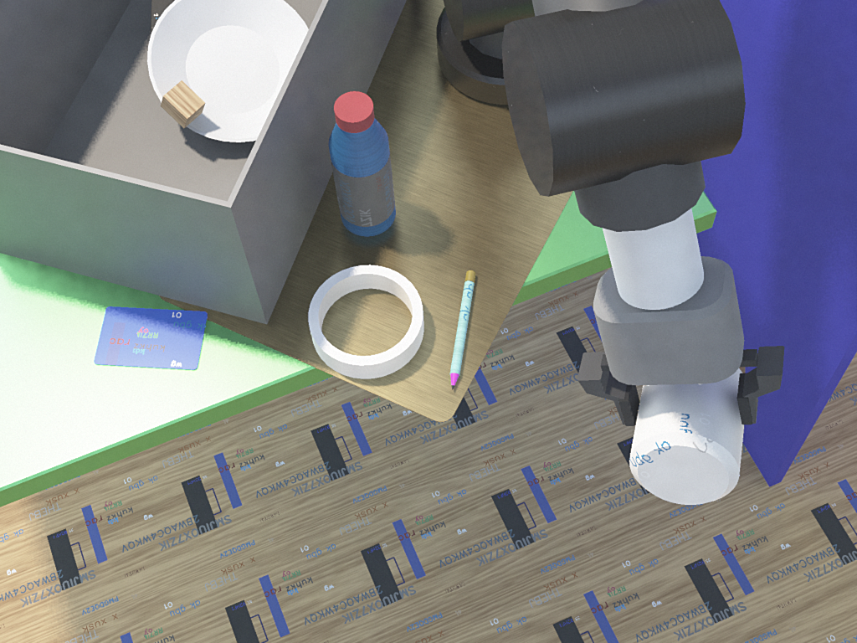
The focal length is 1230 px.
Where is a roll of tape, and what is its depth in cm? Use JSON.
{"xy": [351, 284], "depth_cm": 101.5}
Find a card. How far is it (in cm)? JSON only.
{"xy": [151, 338], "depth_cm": 100.9}
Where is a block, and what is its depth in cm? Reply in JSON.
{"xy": [182, 104], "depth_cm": 105.1}
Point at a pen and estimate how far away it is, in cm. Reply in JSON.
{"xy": [462, 326], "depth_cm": 99.6}
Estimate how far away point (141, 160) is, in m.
1.095
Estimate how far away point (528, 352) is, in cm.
199.2
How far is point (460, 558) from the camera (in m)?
1.829
